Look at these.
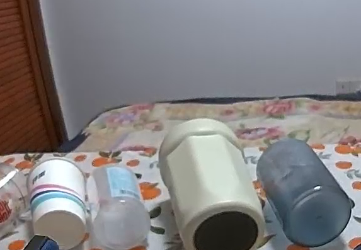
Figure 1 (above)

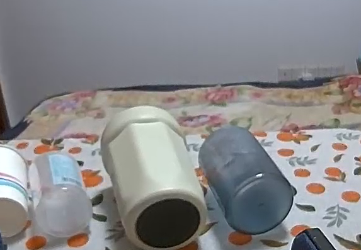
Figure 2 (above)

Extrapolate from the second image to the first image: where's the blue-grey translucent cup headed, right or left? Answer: right
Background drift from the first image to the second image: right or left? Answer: left
